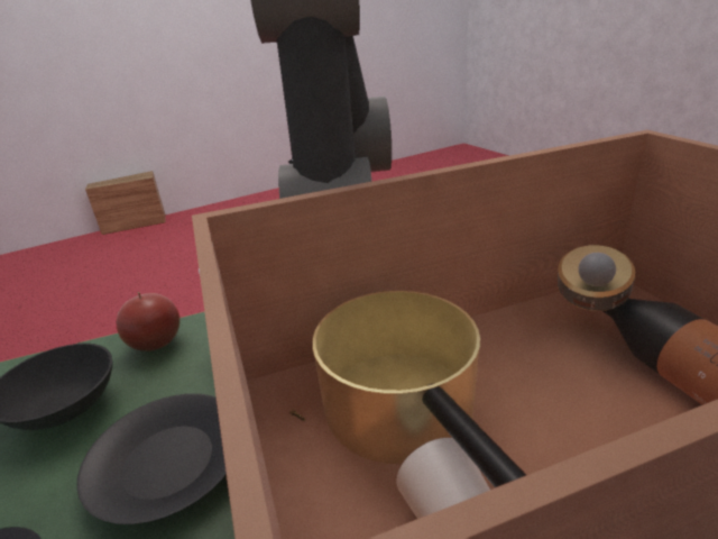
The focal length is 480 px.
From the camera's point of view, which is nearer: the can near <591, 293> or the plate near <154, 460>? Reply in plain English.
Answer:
the plate
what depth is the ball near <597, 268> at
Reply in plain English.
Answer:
54 cm from the camera.
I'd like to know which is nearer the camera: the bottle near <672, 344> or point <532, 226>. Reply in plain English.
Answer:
It looks like the bottle near <672, 344> is nearer.
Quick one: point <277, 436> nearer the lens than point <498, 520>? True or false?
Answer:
False
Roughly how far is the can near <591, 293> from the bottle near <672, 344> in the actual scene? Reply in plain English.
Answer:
They're about 10 cm apart.
